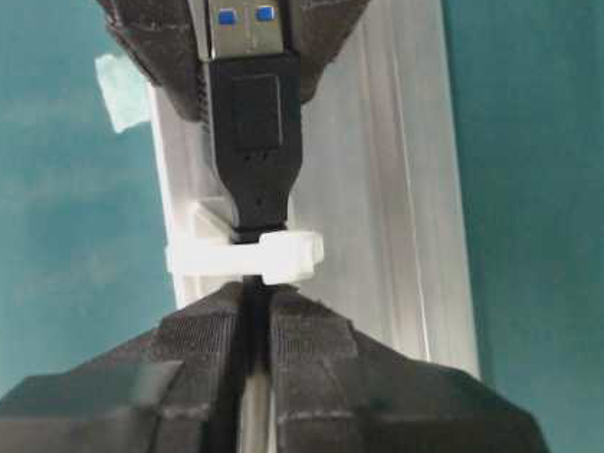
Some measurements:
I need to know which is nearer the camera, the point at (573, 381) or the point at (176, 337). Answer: The point at (176, 337)
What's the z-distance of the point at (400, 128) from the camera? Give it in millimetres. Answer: 201 mm
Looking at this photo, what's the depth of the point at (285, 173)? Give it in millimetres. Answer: 160 mm
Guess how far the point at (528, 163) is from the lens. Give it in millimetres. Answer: 221 mm
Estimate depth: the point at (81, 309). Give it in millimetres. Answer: 210 mm
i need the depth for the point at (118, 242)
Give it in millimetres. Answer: 210 mm
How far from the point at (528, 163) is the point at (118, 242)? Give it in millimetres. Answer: 96 mm
